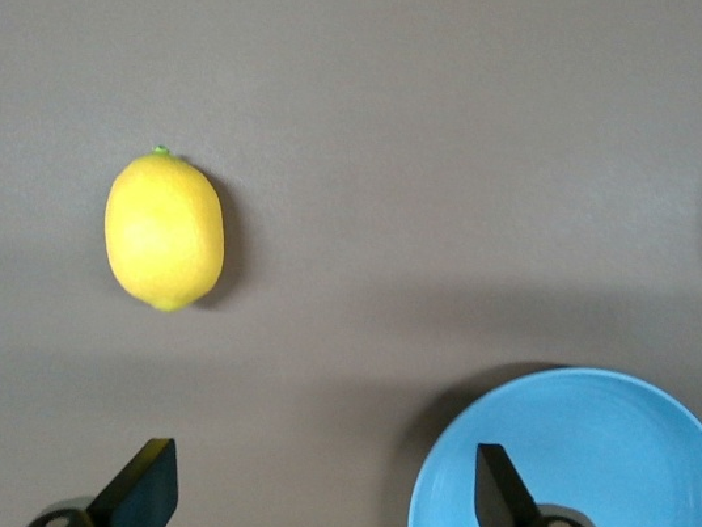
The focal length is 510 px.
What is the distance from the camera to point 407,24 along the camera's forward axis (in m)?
0.309

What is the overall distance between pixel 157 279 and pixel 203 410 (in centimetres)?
10.5

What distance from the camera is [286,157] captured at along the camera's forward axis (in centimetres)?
31.5

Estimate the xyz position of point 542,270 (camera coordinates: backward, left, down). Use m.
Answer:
(-0.315, -0.120, 0.005)

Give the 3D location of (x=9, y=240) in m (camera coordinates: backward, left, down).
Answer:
(-0.320, 0.214, -0.014)

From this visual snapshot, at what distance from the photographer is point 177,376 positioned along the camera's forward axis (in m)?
0.322

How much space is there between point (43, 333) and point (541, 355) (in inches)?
12.46

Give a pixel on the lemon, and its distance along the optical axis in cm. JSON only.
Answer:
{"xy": [164, 230], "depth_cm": 25.8}

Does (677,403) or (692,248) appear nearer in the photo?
(677,403)

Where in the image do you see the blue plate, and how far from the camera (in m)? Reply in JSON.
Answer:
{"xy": [590, 454], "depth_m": 0.313}

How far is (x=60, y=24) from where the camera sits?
0.312m

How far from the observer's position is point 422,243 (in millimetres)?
316

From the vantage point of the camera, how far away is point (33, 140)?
31.6 cm

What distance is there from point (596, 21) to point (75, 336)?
0.378m

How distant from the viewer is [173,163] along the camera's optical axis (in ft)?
0.903

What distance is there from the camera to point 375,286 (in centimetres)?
31.8

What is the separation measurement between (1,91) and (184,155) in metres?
0.118
